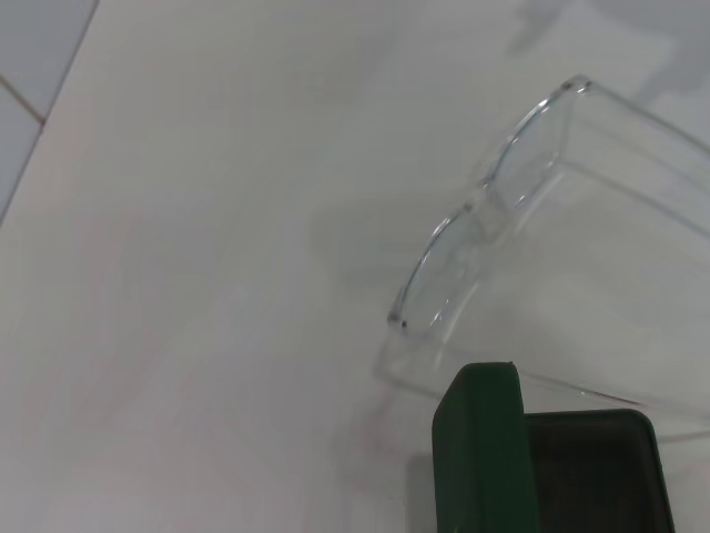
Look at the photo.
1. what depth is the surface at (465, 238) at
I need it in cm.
34.1cm or so.
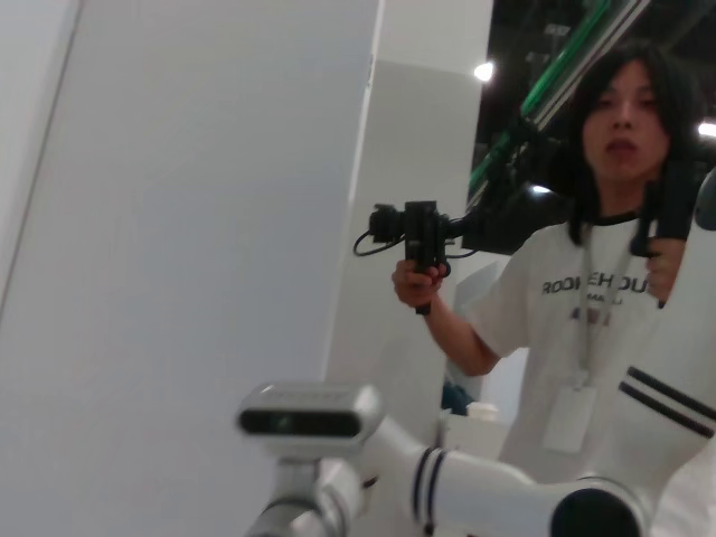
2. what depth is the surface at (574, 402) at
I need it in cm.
104.4cm or so.
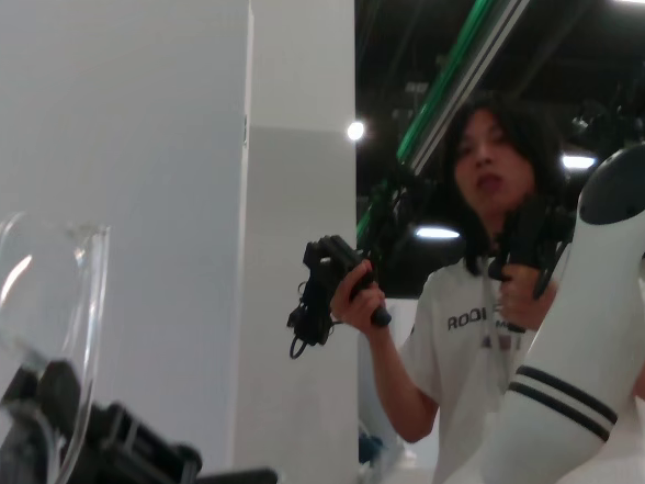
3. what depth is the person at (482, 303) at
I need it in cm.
115.6cm or so.
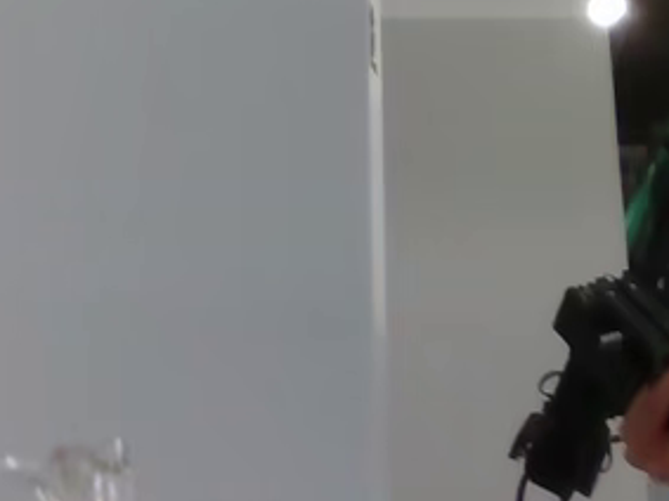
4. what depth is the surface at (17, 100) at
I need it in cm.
89.6cm or so.
